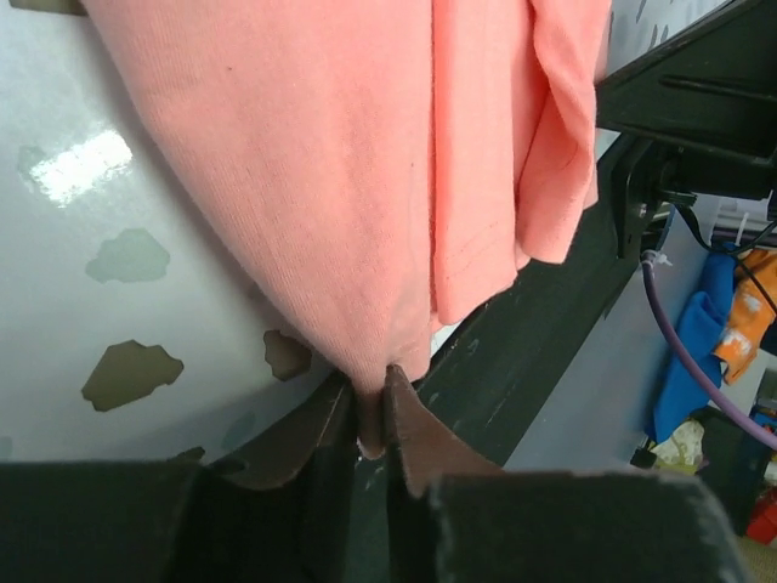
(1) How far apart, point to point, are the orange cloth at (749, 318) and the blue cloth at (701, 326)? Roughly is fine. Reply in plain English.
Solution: I get 0.09 m.
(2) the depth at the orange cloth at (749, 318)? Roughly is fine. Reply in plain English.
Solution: Depth: 0.63 m.
